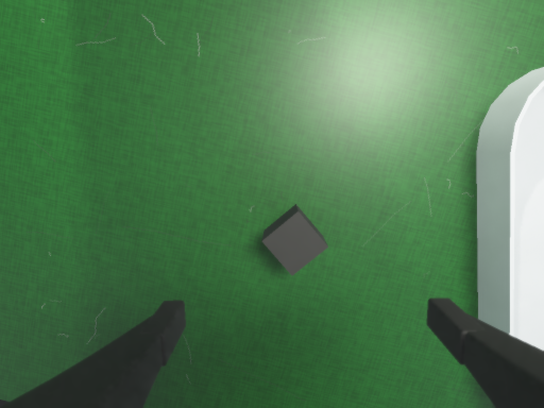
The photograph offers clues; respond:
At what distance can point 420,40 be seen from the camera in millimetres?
221

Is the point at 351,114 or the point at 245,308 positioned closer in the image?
the point at 351,114

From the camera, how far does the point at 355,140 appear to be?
23.2 centimetres

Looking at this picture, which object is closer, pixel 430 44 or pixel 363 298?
pixel 430 44

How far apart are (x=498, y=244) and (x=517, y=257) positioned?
0.038 m

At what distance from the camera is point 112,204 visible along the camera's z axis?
24.3 centimetres

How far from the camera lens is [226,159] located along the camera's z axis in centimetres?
23.6

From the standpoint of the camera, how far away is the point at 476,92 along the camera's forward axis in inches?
8.86

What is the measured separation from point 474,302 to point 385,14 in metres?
0.213

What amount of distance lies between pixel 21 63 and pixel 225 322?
0.233 meters

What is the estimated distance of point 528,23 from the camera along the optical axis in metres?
0.218

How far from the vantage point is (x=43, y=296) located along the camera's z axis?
0.836 ft

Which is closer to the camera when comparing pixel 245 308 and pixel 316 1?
pixel 316 1

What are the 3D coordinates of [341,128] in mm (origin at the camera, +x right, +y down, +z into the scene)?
(48, -52, 230)

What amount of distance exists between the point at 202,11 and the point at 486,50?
7.45 inches

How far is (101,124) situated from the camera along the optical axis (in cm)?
23.4

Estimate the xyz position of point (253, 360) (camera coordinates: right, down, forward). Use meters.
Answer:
(-0.014, 0.122, 0.259)
